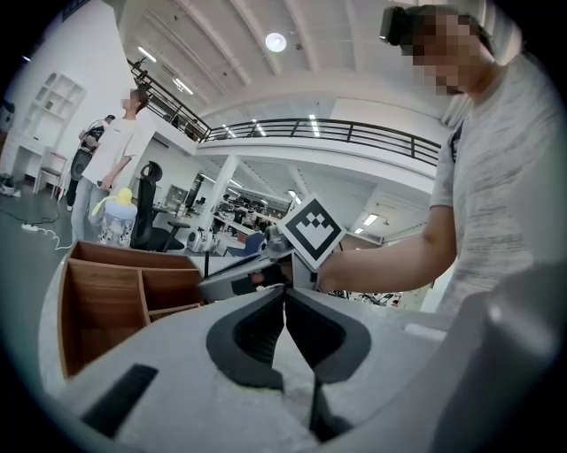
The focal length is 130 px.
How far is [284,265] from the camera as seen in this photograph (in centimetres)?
15.2

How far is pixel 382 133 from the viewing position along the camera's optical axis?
208.4cm

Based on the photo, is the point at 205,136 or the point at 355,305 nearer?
the point at 355,305

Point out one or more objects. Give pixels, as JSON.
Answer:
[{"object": "container", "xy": [101, 300]}]

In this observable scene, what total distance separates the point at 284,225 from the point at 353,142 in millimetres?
3049

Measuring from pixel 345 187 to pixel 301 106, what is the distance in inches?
99.72

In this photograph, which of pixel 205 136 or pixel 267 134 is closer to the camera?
pixel 267 134

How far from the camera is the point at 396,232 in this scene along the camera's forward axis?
4.020 metres

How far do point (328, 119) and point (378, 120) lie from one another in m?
1.146

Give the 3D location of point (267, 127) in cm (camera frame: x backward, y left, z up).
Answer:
(-326.1, 43.7, 265.5)

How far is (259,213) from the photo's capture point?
2667 millimetres

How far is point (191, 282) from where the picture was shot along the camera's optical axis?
7.39 inches

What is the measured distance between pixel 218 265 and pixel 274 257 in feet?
2.063

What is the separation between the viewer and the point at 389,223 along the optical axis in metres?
3.710

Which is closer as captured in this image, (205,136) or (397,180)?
(397,180)

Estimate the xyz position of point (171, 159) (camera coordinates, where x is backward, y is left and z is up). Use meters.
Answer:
(-3.738, 4.060, 2.295)

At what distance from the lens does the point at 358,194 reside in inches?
122.60

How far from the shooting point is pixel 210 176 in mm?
5267
